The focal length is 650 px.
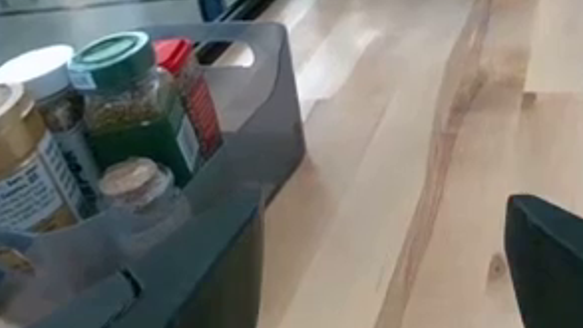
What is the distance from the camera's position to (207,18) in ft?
2.178

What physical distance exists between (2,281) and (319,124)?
21.4cm

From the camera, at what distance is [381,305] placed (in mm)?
299

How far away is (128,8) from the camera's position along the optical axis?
11.670ft

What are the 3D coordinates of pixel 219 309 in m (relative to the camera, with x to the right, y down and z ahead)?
(-0.009, 0.018, 0.082)

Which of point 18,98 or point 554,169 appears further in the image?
point 554,169

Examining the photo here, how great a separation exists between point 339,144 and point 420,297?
0.143 meters

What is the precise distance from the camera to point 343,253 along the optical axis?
333mm

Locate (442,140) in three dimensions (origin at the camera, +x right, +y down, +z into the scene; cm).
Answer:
(9.3, -1.5, 38.9)

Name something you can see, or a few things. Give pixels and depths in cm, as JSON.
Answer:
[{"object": "bin", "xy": [267, 116], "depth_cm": 36.6}]

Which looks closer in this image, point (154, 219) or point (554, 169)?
point (154, 219)

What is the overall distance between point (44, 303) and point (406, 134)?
0.735ft

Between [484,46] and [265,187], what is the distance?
0.688ft

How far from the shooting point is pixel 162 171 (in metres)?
0.332

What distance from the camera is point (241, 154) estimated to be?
35.0 centimetres

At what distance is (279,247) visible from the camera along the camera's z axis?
1.146ft

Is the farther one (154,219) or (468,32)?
(468,32)

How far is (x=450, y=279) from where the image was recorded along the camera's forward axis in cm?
30.0
